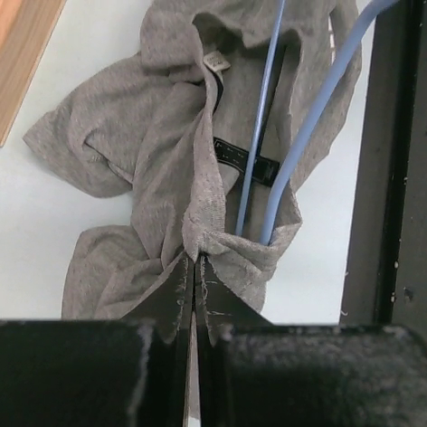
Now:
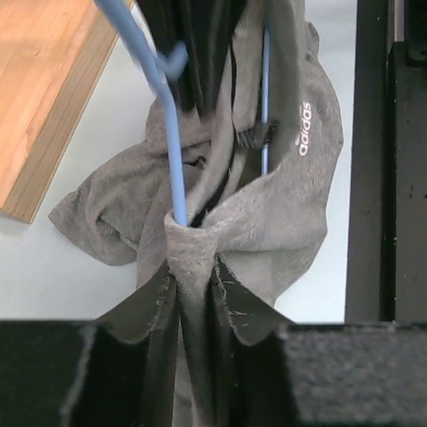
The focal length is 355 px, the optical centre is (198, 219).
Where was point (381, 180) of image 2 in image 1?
[395, 115]
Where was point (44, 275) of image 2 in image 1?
[21, 206]
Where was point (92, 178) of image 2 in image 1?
[74, 96]
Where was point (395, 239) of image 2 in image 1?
[406, 179]
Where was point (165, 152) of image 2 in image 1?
[164, 67]
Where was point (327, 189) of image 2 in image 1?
[342, 121]
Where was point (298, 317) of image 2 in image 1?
[300, 257]
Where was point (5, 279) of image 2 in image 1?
out of view
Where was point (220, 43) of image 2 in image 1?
moved
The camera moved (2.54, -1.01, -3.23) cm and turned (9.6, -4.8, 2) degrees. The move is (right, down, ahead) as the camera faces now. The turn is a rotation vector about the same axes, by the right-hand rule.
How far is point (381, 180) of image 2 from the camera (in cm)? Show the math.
Match in image 1: (395, 115)
Lens distortion: small
Without the rotation = (395, 115) rotated by (-9.6, 4.8, -2) degrees = (425, 166)
Parallax in x = 425 - 381 = 44 px
Pixels from centre = 425 - 198 = 227 px
Depth = (focal length * move right - pixels from centre * move ahead) / parallax = (355 * 2.54 - 227 * (-3.23)) / 44 = (901.7 - (-733.21)) / 44 = 1634.91 / 44 = 37.2 cm
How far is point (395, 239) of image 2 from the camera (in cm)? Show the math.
Match in image 1: (406, 179)
Lens distortion: small
Without the rotation = (406, 179) rotated by (-9.6, 4.8, -2) degrees = (446, 230)
Parallax in x = 446 - 395 = 51 px
Pixels from centre = 446 - 198 = 248 px
Depth = (focal length * move right - pixels from centre * move ahead) / parallax = (355 * 2.54 - 248 * (-3.23)) / 51 = (901.7 - (-801.04)) / 51 = 1702.74 / 51 = 33.4 cm
